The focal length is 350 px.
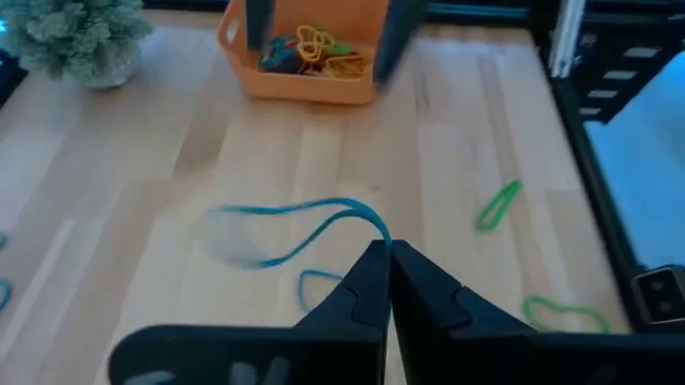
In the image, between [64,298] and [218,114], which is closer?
[64,298]

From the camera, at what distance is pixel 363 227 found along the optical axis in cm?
36.2

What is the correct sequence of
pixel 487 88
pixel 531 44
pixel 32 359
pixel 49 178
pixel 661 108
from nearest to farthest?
pixel 32 359 → pixel 49 178 → pixel 487 88 → pixel 531 44 → pixel 661 108

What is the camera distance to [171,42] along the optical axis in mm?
502

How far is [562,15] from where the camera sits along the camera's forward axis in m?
0.478

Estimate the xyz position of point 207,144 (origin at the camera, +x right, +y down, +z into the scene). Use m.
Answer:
(-0.165, -0.061, 0.411)

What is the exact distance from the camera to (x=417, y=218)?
367 millimetres

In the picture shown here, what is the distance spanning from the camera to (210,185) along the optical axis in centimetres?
38.2

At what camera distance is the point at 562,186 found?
0.393 metres

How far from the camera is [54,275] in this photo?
0.328m

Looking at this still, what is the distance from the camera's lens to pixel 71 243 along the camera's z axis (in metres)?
0.345

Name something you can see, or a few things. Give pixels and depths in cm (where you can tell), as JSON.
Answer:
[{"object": "green band", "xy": [498, 203]}, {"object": "orange bin", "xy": [305, 65], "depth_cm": 44.6}, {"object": "little plant", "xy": [74, 39], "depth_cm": 36.2}]

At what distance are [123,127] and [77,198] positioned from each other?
101 mm

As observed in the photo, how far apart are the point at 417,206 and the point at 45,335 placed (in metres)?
0.367

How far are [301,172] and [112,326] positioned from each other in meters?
0.230

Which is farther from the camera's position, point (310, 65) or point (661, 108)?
point (661, 108)

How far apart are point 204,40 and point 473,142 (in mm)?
408

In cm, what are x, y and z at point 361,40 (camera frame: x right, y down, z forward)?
(2.2, -22.1, 48.9)
